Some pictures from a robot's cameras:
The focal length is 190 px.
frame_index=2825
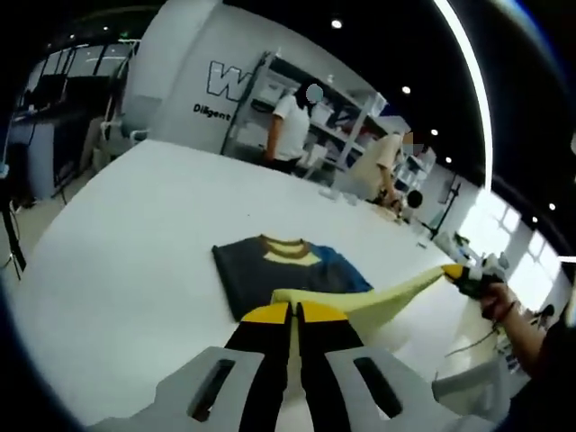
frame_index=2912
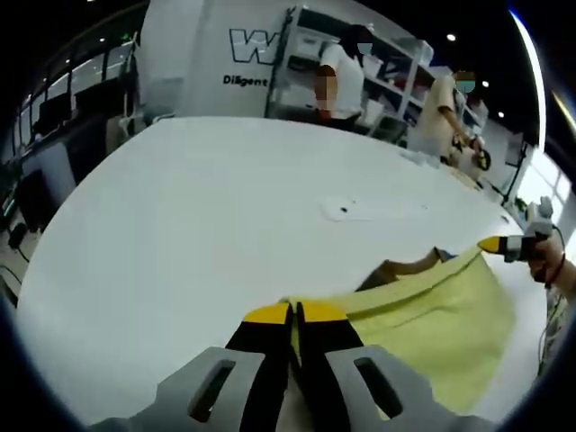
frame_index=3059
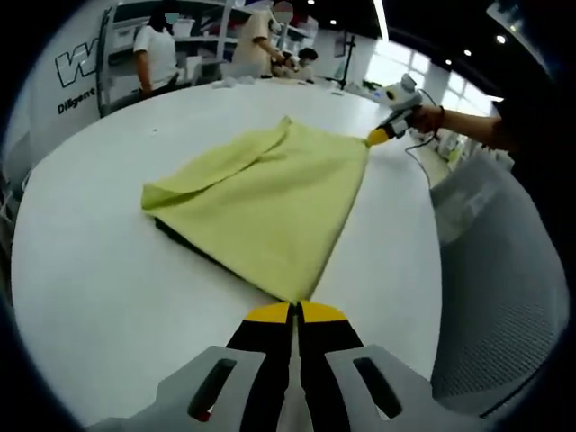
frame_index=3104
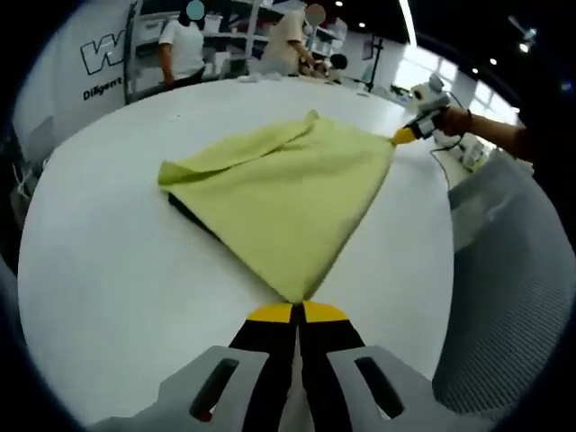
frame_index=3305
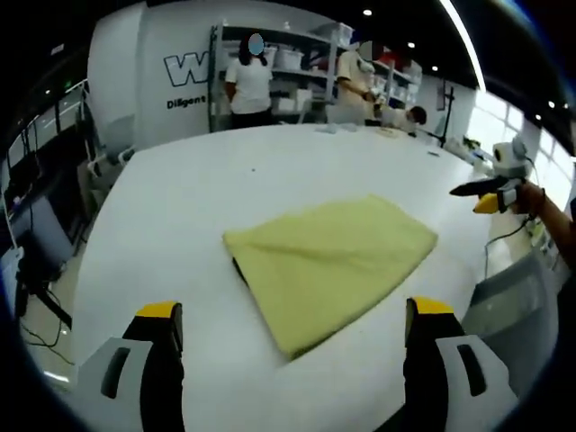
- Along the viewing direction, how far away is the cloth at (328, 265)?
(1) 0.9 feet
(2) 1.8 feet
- 1
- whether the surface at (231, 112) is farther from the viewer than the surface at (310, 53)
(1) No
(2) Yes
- 1
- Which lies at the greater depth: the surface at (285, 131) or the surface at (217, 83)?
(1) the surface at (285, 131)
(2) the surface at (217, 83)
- 2
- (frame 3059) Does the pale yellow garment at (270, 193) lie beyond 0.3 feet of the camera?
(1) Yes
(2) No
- 1
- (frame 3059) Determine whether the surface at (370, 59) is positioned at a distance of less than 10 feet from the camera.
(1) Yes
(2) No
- 2
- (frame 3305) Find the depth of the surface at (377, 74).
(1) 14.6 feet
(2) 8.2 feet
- 2
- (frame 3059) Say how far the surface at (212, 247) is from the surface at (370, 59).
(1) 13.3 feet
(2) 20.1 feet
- 2
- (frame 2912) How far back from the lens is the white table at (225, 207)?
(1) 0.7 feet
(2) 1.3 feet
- 1
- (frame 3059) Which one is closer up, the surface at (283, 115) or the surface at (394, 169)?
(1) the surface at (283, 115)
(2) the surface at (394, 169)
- 2
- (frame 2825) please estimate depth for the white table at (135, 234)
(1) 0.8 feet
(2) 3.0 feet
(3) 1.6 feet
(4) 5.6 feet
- 1
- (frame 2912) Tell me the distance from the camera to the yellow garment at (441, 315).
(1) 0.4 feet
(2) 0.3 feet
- 1
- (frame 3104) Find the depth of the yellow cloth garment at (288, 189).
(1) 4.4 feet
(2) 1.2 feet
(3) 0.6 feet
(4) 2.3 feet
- 3
